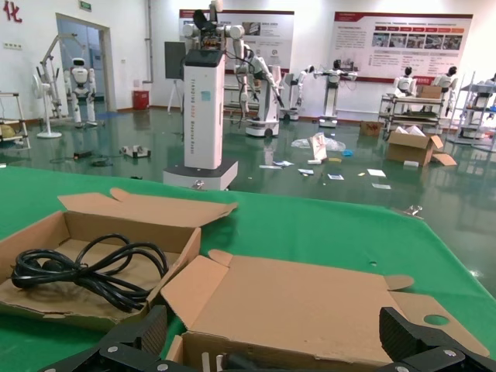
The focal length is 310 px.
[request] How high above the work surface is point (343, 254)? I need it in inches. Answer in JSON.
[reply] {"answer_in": 0.0}
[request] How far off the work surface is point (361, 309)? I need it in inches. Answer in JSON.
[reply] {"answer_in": 0.8}
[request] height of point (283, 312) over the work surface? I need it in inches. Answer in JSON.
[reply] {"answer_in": 1.4}
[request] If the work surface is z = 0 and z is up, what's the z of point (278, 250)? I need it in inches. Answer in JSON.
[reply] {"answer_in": 0.0}
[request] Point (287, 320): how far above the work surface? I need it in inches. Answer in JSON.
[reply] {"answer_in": 1.5}
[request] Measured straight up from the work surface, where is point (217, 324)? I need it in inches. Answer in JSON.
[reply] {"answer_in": 2.0}
